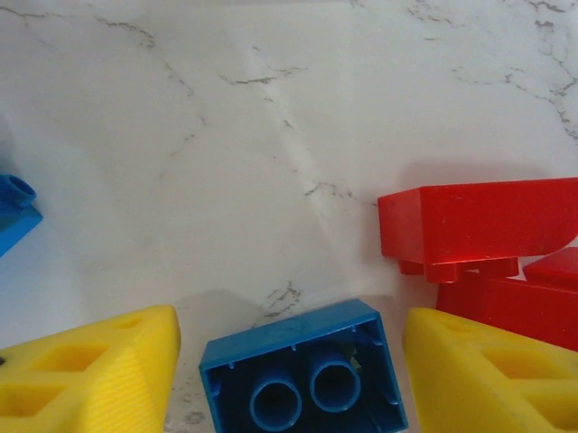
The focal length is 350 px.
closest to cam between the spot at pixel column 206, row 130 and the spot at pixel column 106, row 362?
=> I'd say the spot at pixel column 106, row 362.
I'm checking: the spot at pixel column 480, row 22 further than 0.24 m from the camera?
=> no
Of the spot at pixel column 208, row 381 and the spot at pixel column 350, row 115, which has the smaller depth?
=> I'd say the spot at pixel column 208, row 381.
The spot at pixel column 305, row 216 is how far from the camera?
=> 0.113 m, roughly.
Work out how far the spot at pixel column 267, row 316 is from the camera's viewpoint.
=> That's 0.111 m.
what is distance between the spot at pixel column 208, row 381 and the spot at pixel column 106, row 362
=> approx 0.030 m
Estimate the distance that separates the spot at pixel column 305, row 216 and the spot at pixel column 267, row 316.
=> Close to 0.034 m.
